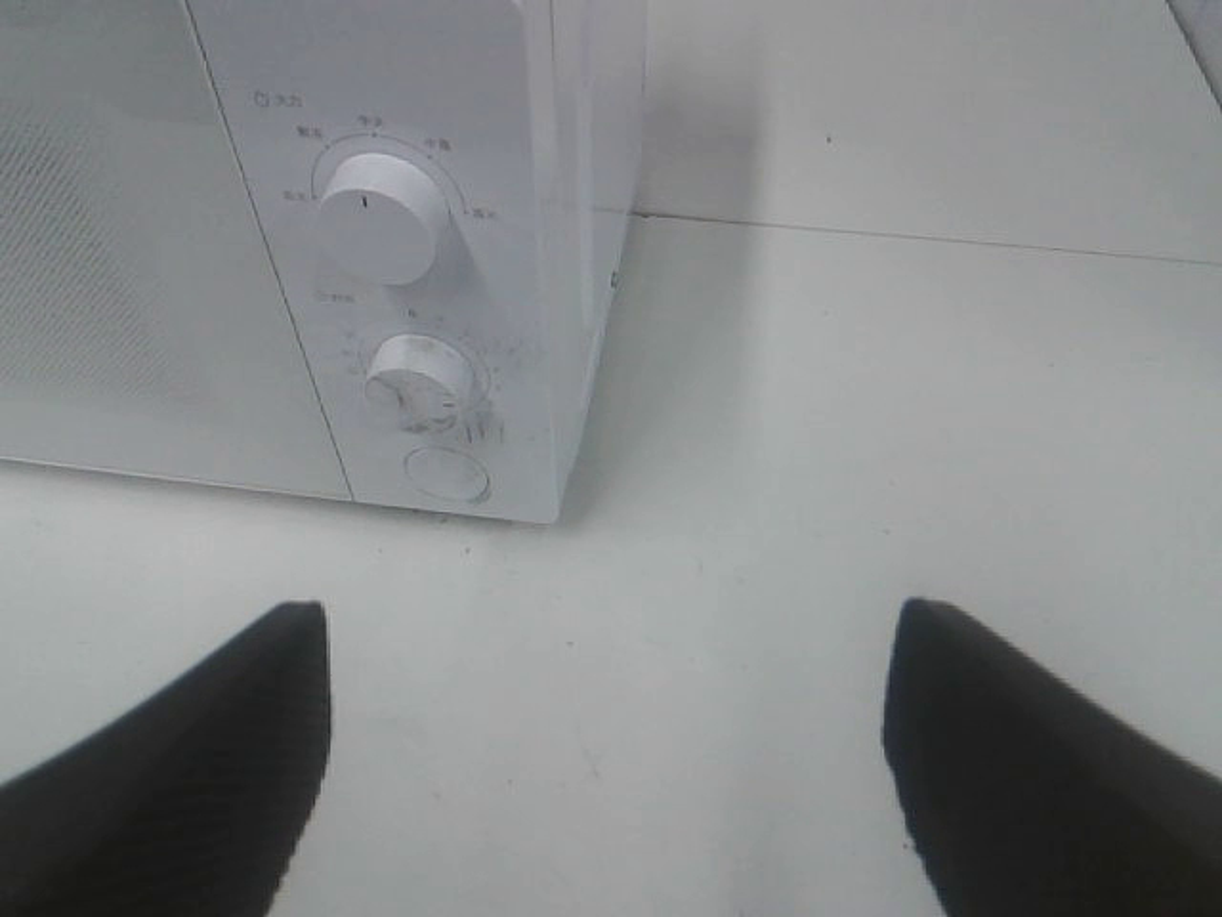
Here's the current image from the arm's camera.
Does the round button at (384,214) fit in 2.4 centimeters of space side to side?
no

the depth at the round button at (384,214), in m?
0.282

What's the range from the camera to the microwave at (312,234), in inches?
12.2

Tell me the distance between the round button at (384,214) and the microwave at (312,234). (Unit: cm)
4.2

